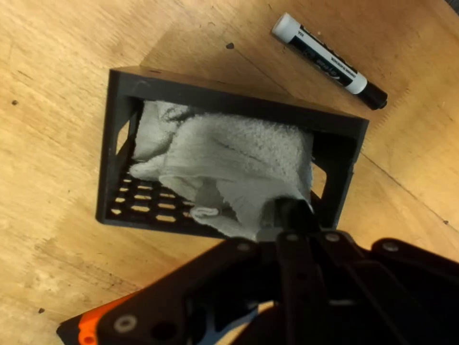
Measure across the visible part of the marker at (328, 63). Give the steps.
Physical size ≈ 11.8 cm
Edges: (277, 21), (383, 107)
Size in pixels = √((383 - 277)² + (107 - 21)²) = 136 px
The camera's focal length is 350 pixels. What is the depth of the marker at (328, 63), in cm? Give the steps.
Distance = focal length · physical size / size in pixels = 350 · 11.8 / 136 = 30.4 cm
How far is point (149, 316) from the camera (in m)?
0.087
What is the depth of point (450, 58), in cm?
32.0
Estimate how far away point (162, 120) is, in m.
0.240
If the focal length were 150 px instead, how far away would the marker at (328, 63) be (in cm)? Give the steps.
Distance = focal length · physical size / size in pixels = 150 · 11.8 / 136 = 13.0 cm
